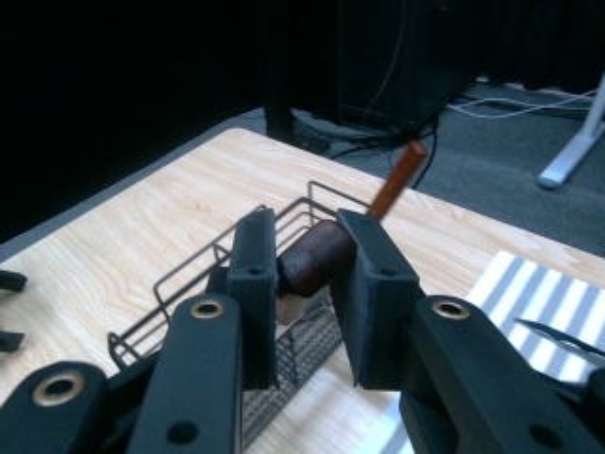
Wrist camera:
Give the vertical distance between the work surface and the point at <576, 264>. About 0 millimetres.
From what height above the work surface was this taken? About 355 millimetres.
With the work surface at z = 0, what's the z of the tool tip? About 275 millimetres.
